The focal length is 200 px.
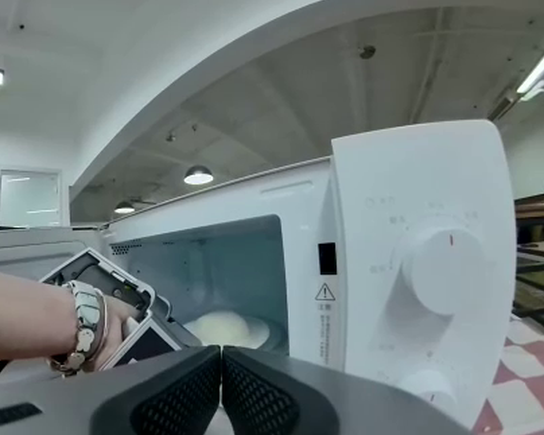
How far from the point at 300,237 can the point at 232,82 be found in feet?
10.56

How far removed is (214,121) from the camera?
342.6cm

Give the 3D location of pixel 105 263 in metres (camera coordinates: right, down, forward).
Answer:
(-0.156, 0.040, 0.147)

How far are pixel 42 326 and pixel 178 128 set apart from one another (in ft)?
12.50

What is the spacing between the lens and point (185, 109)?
9.393 feet

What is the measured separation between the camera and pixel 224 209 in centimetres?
17.4

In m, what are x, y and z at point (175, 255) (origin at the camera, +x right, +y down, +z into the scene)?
(-0.204, 0.078, 0.392)

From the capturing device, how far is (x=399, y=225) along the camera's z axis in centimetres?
9.7

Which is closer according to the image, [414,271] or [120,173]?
[414,271]

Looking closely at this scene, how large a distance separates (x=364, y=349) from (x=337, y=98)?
13.141ft

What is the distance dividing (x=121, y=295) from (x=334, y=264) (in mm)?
191

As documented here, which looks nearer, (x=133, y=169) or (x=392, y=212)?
(x=392, y=212)

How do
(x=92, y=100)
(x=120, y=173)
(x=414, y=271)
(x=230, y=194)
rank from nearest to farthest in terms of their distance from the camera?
(x=414, y=271), (x=230, y=194), (x=92, y=100), (x=120, y=173)

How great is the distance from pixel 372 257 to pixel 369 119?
184.60 inches

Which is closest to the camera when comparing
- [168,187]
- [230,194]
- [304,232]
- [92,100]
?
[304,232]

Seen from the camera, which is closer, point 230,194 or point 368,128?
point 230,194

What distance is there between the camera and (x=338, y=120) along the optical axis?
3937 mm

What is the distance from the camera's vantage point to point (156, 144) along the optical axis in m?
3.39

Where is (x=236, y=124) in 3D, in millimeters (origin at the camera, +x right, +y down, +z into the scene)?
(-608, -1747, 3655)

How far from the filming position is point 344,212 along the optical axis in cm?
11.0

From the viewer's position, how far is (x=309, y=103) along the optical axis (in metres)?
3.40

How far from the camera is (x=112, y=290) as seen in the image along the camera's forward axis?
146mm

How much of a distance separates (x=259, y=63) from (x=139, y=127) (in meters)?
1.81
